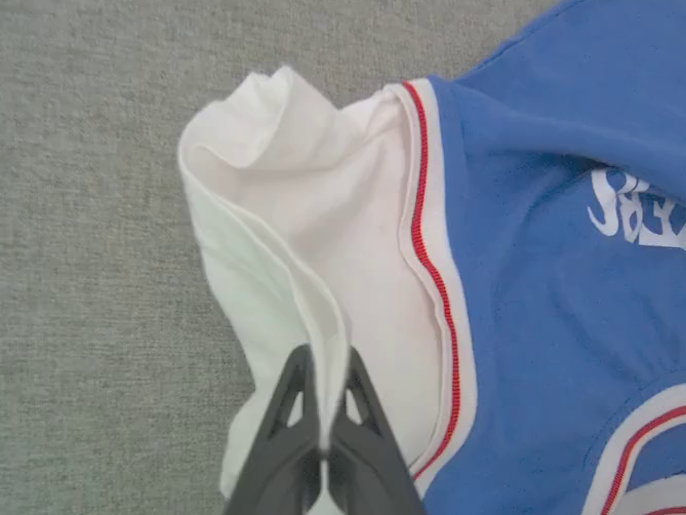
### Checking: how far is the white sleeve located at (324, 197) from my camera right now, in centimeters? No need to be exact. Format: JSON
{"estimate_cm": 15}

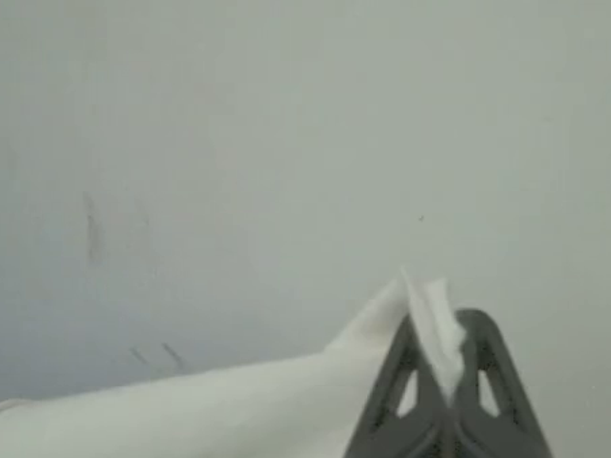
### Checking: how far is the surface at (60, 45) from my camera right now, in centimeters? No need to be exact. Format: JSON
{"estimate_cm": 22}

